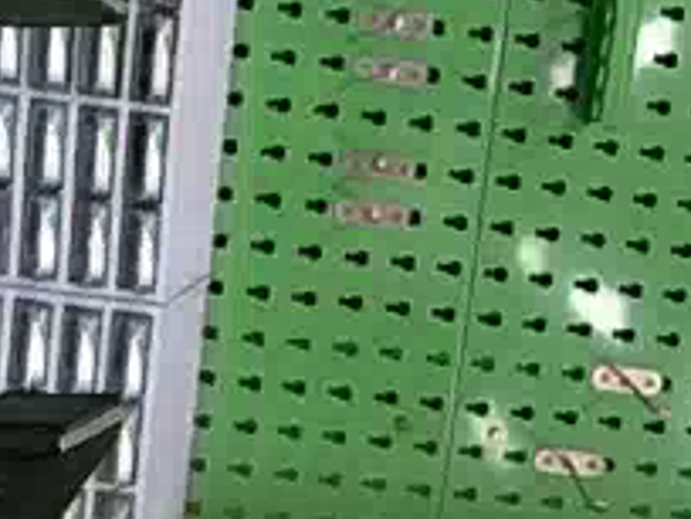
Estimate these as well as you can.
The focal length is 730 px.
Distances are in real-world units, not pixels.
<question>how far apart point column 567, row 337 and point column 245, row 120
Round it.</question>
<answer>around 42 cm</answer>
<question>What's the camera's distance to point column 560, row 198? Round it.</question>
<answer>around 76 cm</answer>
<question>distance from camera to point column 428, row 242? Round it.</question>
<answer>around 78 cm</answer>
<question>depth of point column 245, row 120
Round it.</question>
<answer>around 78 cm</answer>
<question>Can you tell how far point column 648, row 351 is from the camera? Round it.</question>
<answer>around 78 cm</answer>
